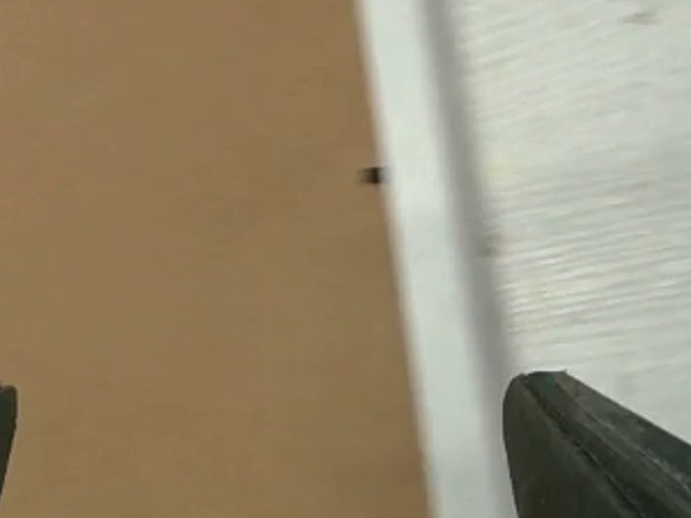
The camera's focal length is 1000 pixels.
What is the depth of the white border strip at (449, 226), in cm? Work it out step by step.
True span ≈ 2.2 cm
Edges: (392, 235), (481, 222)
Span in the image = √((481 − 392)² + (235 − 222)²) = 90 px
Distance from the camera = focal length × true span ÷ span in the image = 1000 × 2.2 ÷ 90 = 24.4 cm
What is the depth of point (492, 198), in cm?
23.9
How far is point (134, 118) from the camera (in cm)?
29.6
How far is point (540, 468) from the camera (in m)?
0.134
